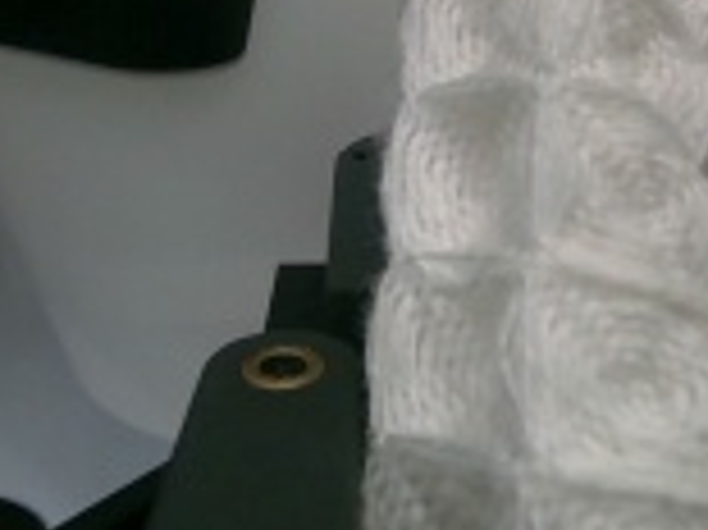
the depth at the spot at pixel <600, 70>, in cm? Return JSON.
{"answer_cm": 7.6}
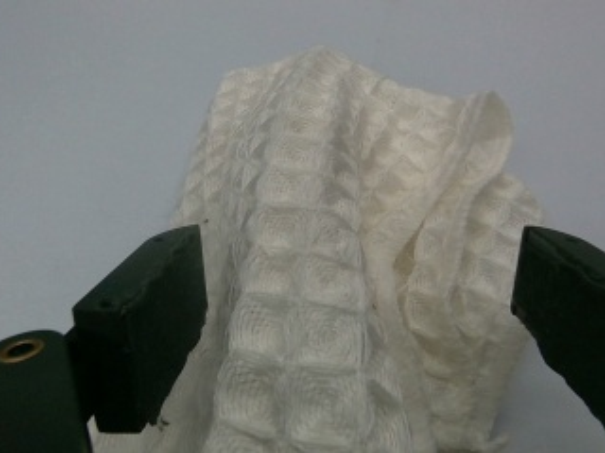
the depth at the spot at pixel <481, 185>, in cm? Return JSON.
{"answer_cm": 11.3}
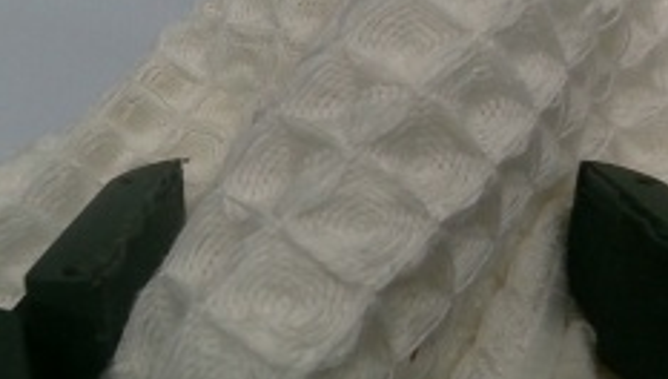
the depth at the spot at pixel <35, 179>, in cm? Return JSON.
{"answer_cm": 9.7}
